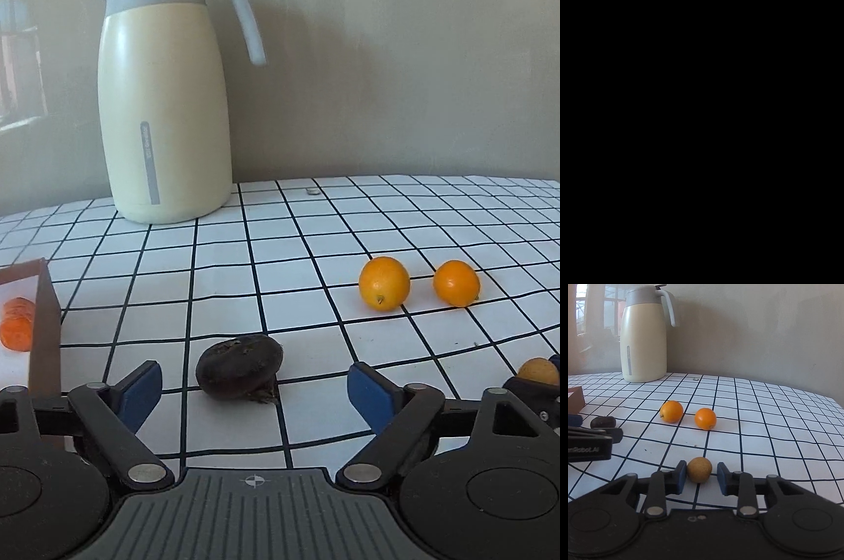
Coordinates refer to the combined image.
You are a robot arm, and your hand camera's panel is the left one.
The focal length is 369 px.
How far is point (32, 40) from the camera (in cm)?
33.6
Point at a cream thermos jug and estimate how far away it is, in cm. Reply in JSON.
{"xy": [164, 111], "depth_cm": 29.5}
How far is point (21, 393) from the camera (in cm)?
8.2
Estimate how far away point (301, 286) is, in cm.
25.8
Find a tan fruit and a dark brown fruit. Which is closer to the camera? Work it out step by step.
Tan fruit: at (540, 371), depth ≈ 14.4 cm
Dark brown fruit: at (237, 364), depth ≈ 16.7 cm
Compare the depths: 14.4 < 16.7
Answer: tan fruit
